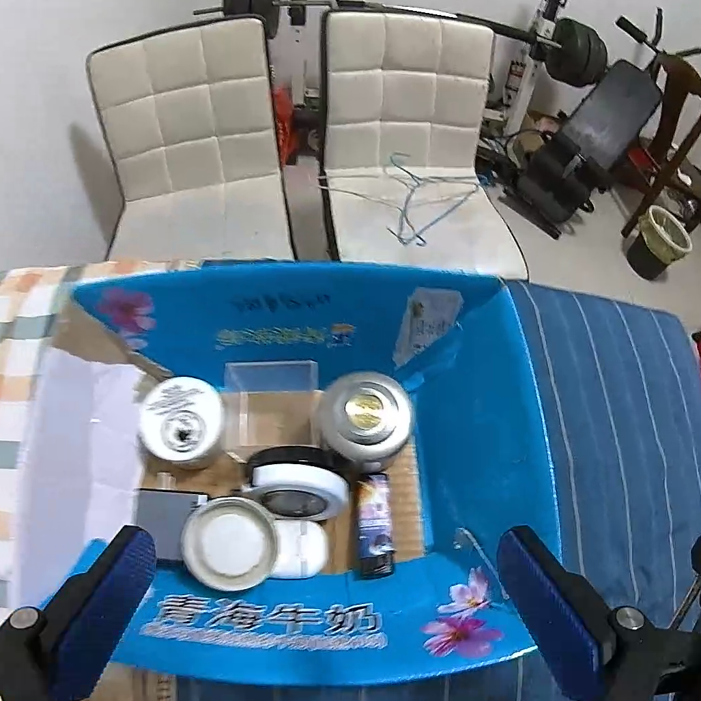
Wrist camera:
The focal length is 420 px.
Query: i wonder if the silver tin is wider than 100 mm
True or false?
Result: false
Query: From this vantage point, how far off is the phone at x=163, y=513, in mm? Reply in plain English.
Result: Roughly 275 mm.
